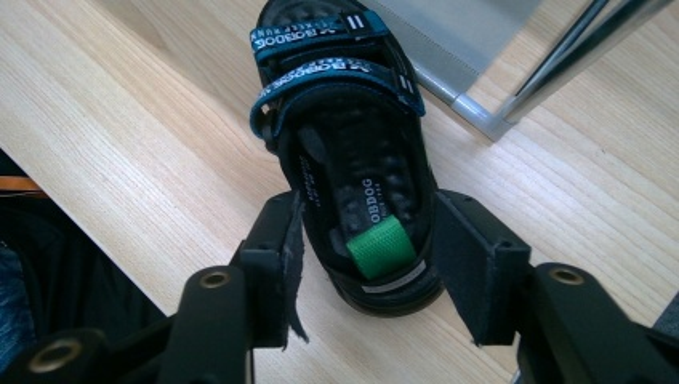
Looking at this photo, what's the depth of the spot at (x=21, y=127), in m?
0.231 meters.
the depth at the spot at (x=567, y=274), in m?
0.068 meters.
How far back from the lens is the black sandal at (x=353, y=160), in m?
0.189 meters.
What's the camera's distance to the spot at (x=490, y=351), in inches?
7.7 inches.
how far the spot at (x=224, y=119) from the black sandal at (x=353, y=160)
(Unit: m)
0.094 meters.
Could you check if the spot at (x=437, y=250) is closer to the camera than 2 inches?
No.
